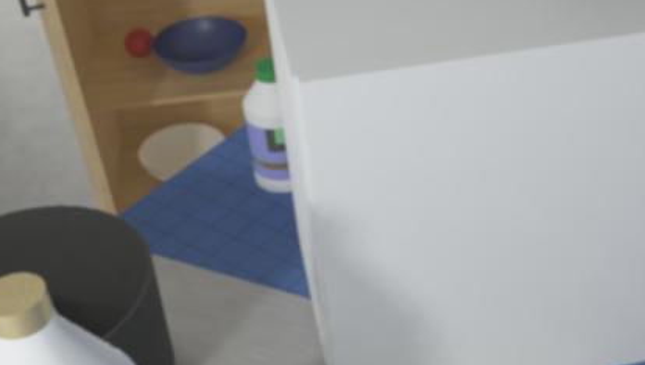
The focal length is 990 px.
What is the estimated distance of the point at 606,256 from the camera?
2.411 feet

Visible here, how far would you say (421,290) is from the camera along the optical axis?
72.6 cm

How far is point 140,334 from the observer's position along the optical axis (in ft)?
2.552

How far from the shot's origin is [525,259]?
0.724 meters

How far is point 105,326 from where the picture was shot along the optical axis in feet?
2.989

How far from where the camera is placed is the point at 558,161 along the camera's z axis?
67.3cm

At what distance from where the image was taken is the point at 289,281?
942mm

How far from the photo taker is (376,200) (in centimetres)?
66.9

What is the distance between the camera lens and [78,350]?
512 mm
